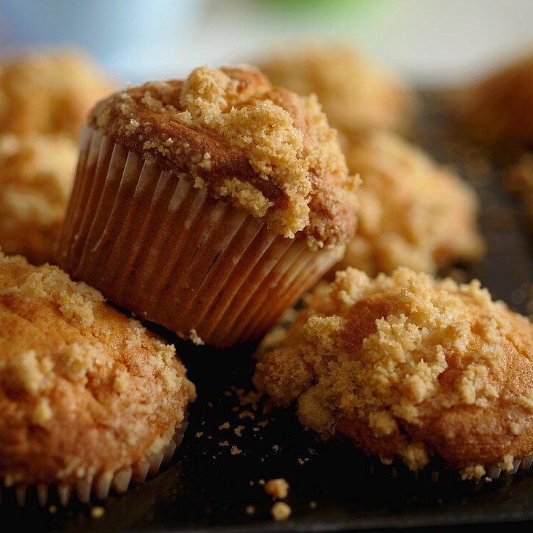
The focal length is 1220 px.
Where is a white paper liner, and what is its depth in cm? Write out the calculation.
Position in the image: (179, 249)
Endpoints: (71, 198), (293, 304)
Size in the image = √((293 − 71)² + (304 − 198)²) = 246 px
Actual size ≈ 5.7 cm
Distance from the camera = focal length × actual size ÷ size in the image = 1220 × 5.7 ÷ 246 = 28.3 cm
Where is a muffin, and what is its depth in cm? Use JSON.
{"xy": [424, 373], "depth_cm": 27.0}
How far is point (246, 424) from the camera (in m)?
0.29
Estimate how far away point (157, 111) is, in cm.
27.4
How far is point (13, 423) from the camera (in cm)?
25.3
